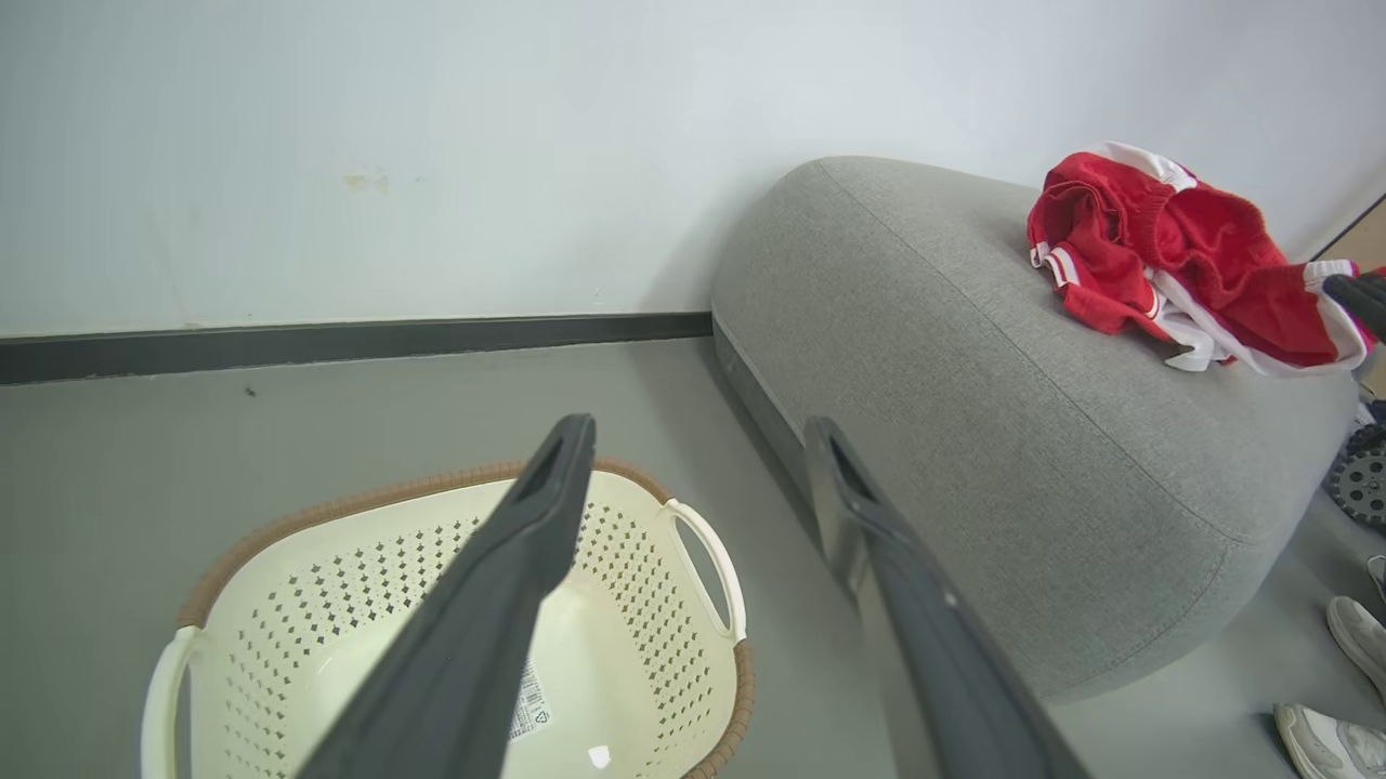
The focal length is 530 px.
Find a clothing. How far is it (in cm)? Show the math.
Position in the image: (1152, 245)
Edges: (1170, 340), (1241, 198)
Size in the image = √((1241 − 1170)² + (340 − 198)²) = 159 px
Real size ≈ 12.0 cm
Distance from the camera = focal length × real size / size in the image = 530 × 12.0 / 159 = 40.0 cm
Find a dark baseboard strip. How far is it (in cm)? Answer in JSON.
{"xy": [175, 350], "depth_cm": 47.3}
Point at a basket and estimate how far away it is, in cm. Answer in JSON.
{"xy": [637, 685], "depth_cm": 45.2}
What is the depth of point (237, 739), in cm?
26.6
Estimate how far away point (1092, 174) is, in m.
0.422
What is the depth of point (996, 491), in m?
0.408
